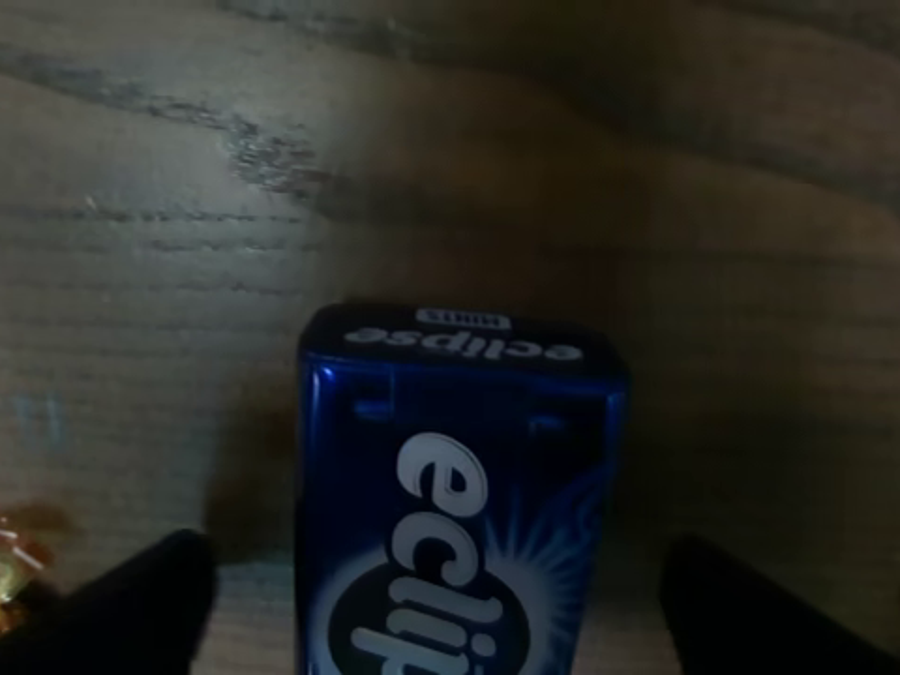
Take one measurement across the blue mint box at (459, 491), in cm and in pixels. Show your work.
True size ~ 3.6 cm
Opposite edges: (299, 488), (603, 494)
Size in pixels = sqrt((603 - 299)**2 + (494 - 488)**2) = 304 px
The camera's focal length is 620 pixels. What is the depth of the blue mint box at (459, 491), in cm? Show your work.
Distance = focal length * true size / size in pixels = 620 * 3.6 / 304 = 7.3 cm
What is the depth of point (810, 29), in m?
0.079
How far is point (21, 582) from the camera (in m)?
0.101
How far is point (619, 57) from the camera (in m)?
0.080
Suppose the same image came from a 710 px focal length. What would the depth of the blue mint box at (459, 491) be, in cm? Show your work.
Distance = focal length * true size / size in pixels = 710 * 3.6 / 304 = 8.4 cm
